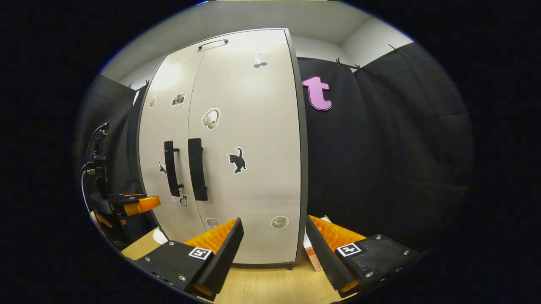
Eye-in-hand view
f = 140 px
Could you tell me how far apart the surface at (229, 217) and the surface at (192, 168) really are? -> Around 16.8 centimetres, point to point.
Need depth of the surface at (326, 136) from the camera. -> 87.6 centimetres or so.
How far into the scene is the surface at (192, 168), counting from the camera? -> The surface at (192, 168) sits about 24.1 centimetres away.
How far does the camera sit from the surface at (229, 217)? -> I'd say 29.6 centimetres.
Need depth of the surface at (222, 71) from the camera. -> It's about 26.8 centimetres away.
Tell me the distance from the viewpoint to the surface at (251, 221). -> Roughly 29.9 centimetres from the viewpoint.
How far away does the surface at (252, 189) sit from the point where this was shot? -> Looks like 29.2 centimetres.
